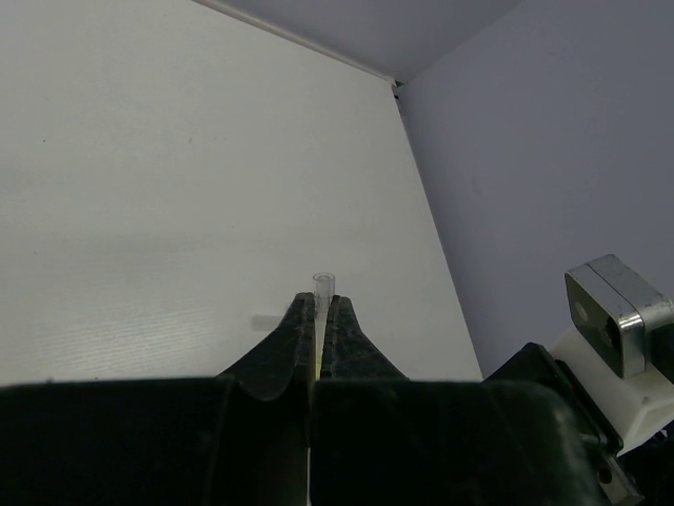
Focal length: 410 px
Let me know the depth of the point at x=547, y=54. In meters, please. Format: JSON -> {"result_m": 0.657}
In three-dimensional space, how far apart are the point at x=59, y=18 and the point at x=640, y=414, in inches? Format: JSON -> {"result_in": 20.3}
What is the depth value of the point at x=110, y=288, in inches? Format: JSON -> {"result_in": 13.2}
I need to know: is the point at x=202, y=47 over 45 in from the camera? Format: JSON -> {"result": false}
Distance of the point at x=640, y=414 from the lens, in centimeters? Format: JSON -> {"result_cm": 17.4}
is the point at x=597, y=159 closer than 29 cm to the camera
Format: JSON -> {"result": false}
